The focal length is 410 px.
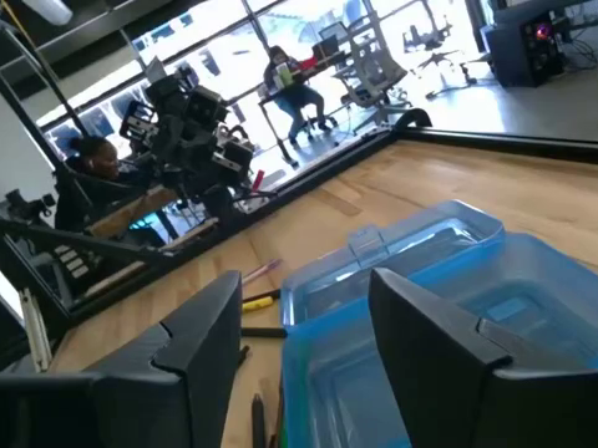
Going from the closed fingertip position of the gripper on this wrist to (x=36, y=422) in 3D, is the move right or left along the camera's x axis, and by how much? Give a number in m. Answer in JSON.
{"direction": "left", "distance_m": 0.026}

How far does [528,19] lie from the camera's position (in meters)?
3.070

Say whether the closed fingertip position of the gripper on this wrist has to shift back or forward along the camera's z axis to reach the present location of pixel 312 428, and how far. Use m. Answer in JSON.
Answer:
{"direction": "forward", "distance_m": 0.182}

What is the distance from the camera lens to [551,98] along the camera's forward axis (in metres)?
2.830

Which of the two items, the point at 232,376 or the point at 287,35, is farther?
the point at 287,35

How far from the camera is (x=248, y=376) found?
0.380 metres

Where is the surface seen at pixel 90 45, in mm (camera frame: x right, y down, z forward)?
(-1769, -1515, 3320)

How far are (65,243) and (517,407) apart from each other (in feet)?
2.585

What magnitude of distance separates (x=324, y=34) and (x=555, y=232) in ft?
12.193

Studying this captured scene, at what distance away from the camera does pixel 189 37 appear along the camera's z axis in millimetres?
3490

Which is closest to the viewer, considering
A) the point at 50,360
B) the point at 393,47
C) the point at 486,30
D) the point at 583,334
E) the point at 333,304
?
the point at 583,334

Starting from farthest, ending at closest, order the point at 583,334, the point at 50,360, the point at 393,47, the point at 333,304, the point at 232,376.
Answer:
the point at 393,47 → the point at 50,360 → the point at 333,304 → the point at 583,334 → the point at 232,376

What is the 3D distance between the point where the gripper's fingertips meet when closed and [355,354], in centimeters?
24.9

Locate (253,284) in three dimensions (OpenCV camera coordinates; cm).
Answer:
(-6.1, 8.0, 53.8)

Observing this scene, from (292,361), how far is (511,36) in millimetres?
3598

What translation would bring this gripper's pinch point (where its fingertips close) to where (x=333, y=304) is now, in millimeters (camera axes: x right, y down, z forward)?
(30, 63, 303)

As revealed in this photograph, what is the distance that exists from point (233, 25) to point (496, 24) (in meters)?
2.145

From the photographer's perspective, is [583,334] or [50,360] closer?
[583,334]

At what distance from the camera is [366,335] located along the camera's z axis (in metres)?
0.348

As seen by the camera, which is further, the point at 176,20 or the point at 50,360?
the point at 176,20

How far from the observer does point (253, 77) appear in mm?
3685

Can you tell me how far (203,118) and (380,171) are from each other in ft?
0.988

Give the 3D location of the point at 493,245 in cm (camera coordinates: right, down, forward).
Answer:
(17.1, 1.9, 36.7)

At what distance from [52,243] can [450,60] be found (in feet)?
13.111

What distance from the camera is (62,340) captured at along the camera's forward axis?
0.663 metres

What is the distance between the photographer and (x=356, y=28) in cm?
368.8

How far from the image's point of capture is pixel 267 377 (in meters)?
0.367
